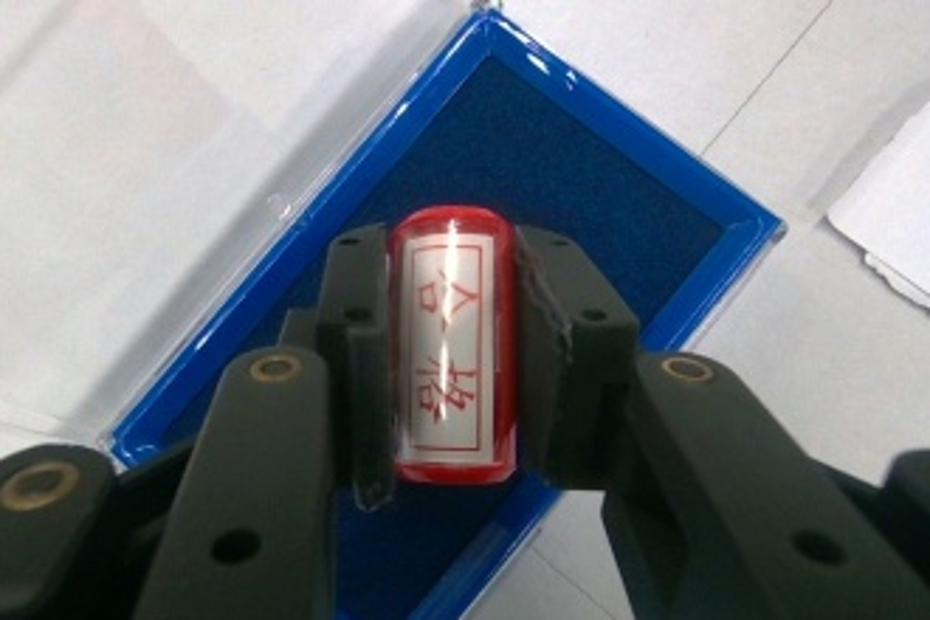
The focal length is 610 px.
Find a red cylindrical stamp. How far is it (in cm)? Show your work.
Position in the image: (452, 240)
Edges: (449, 206), (460, 482)
Span in the image = √((460 − 449)² + (482 − 206)²) = 276 px
True span ≈ 4.8 cm
Distance = focal length × true span ÷ span in the image = 610 × 4.8 ÷ 276 = 10.6 cm
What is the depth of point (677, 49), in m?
0.151
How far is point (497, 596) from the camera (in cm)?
14.0
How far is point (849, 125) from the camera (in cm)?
14.6
